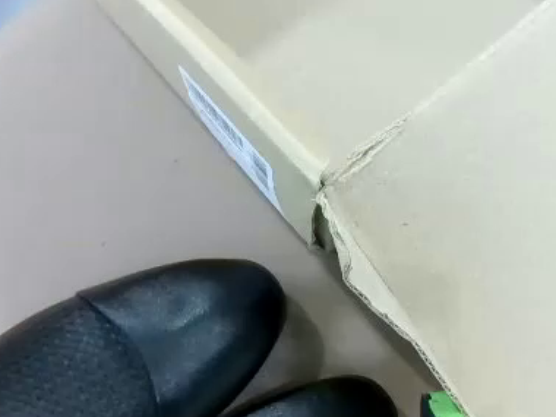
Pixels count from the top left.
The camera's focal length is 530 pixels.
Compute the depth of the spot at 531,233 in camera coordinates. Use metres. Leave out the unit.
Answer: 0.159
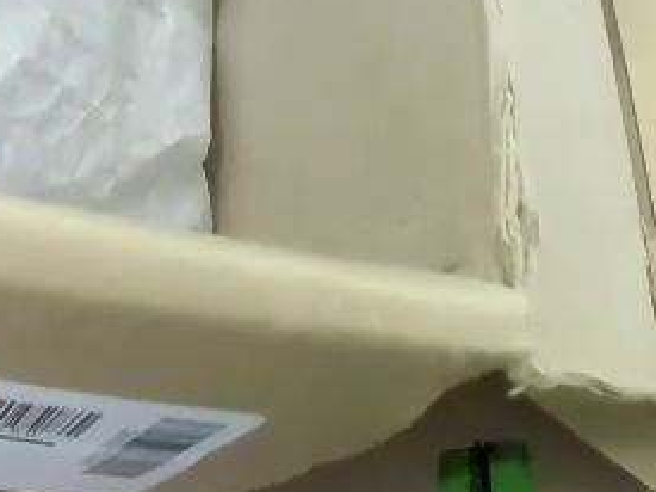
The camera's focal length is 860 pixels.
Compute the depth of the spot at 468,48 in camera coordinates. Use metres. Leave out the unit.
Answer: 0.095
